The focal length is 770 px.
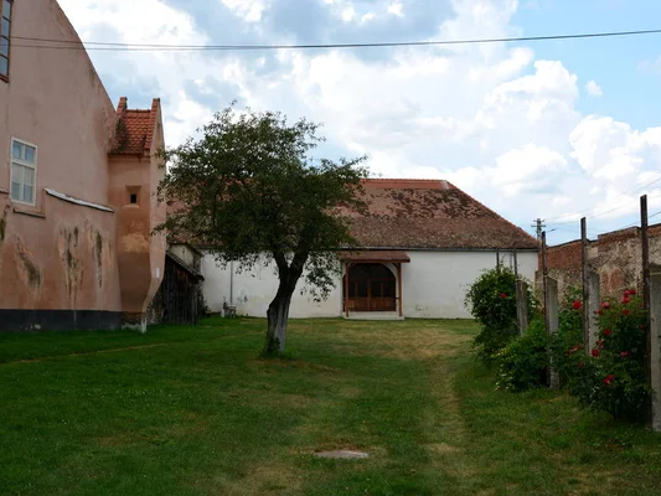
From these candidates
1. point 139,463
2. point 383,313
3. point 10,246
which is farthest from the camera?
point 383,313

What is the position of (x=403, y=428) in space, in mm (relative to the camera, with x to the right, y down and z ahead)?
(985, 2428, 10300)

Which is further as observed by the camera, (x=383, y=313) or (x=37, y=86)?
(x=383, y=313)

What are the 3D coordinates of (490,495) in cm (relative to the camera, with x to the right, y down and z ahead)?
(145, 224, 692)

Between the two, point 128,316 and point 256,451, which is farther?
point 128,316

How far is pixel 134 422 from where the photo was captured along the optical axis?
954 cm

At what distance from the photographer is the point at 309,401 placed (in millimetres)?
12787

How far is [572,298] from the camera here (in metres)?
13.3

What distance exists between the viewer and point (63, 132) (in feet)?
66.5

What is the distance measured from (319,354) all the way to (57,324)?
22.4ft

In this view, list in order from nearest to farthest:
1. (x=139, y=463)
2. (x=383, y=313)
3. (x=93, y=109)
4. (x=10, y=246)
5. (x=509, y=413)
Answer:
(x=139, y=463)
(x=509, y=413)
(x=10, y=246)
(x=93, y=109)
(x=383, y=313)

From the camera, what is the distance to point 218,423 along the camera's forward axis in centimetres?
997

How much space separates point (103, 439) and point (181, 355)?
8973mm

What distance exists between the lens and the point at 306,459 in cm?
829

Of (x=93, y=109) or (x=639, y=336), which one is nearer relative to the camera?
(x=639, y=336)

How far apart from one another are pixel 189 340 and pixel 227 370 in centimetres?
736

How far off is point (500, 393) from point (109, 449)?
6913 mm

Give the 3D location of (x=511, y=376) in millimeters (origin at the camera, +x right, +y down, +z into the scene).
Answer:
(3044, 2158, 12842)

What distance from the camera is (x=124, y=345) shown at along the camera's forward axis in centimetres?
1915

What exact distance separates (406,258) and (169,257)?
13672 millimetres

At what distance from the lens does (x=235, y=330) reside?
92.4 ft

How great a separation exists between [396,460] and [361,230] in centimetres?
3313

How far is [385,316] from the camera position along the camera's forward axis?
4065 cm
